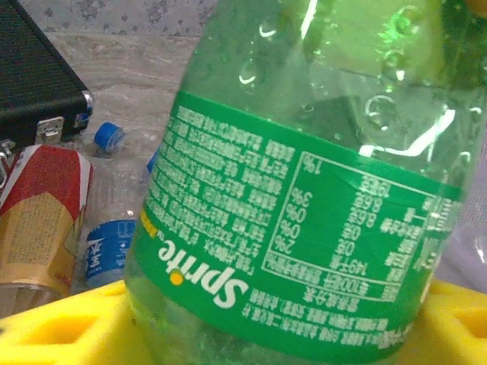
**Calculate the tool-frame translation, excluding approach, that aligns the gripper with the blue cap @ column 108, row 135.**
Aligning the claw with the blue cap @ column 108, row 135 in the gripper's own frame takes 18.9 cm to the left and 7.2 cm down.

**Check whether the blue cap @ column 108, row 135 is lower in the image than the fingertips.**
No.

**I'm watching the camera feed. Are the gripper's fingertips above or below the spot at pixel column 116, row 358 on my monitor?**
In the photo, the gripper's fingertips are above the spot at pixel column 116, row 358.

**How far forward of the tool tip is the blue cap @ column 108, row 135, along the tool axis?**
Moving straight along its axis, the tool tip reaches the level of the blue cap @ column 108, row 135 after 30.4 cm.

